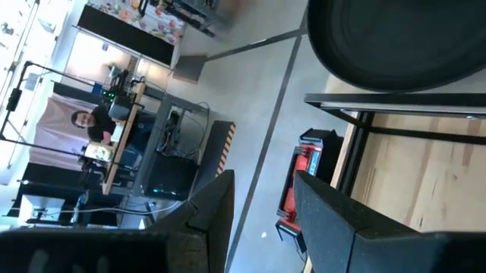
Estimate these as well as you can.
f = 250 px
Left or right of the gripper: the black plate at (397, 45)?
Right.
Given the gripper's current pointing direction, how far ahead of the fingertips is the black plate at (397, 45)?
19.7 cm.
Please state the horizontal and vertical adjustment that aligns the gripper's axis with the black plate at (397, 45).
Right 16.1 cm and up 6.0 cm.
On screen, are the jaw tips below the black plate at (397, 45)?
Yes.
